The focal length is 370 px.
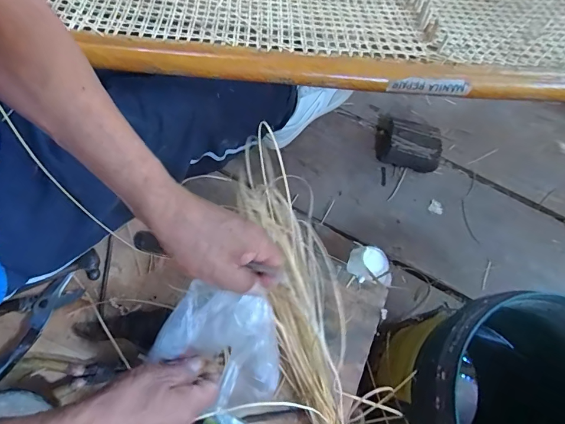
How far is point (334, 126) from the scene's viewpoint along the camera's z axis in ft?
2.916

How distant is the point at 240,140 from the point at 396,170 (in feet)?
1.398

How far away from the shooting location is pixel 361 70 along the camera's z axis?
41.5 centimetres

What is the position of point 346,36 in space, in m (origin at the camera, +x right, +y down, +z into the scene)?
(0.074, -0.208, 0.448)

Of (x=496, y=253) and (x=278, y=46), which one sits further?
(x=496, y=253)

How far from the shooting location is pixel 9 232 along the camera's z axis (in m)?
0.322

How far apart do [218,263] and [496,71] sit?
0.384m

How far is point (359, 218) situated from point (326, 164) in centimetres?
13.8

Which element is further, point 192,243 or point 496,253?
point 496,253

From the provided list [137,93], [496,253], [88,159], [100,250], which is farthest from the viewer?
[496,253]

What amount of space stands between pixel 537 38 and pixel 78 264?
0.622 metres

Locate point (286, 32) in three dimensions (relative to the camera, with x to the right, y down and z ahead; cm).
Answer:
(0.3, -21.2, 43.7)

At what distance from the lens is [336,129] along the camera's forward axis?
2.901 feet

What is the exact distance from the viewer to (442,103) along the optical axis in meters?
0.905

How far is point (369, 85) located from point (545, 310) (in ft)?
1.350

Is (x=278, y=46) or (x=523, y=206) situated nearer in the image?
(x=278, y=46)

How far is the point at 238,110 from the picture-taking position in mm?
523

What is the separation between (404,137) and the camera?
842mm

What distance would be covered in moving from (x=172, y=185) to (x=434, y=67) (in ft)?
1.063

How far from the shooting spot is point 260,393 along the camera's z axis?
360 mm

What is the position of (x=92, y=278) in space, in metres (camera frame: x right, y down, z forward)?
(-0.225, 0.079, 0.415)

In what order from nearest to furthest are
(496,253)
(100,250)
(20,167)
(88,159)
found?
1. (88,159)
2. (20,167)
3. (100,250)
4. (496,253)

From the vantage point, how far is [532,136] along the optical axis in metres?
0.937
